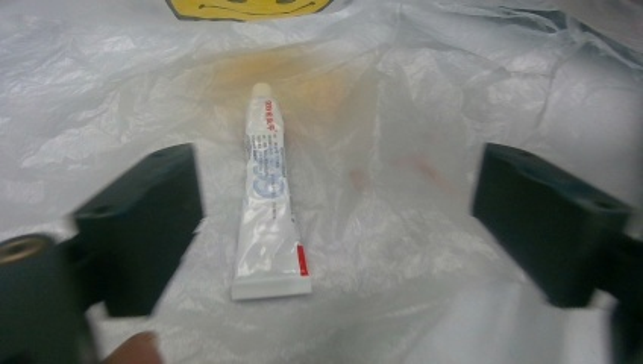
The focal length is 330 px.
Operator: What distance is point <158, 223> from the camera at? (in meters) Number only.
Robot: 0.074
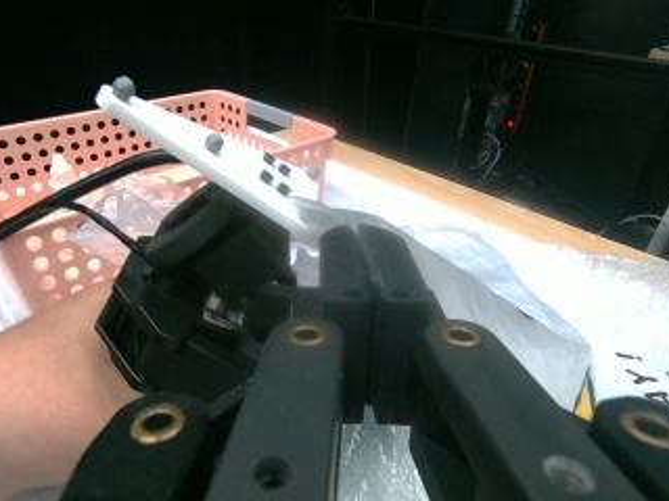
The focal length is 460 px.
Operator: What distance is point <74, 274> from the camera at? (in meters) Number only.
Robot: 0.302
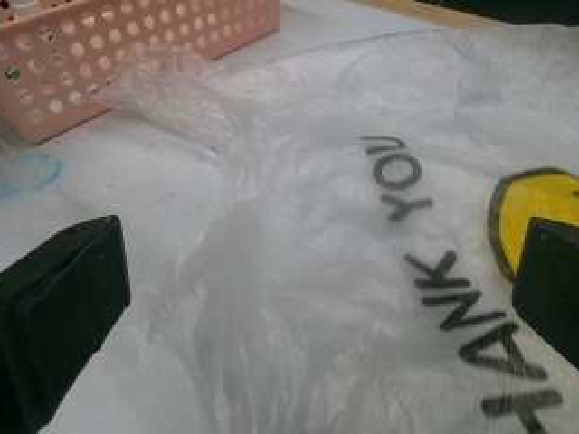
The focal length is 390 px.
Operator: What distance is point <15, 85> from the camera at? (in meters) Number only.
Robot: 0.254
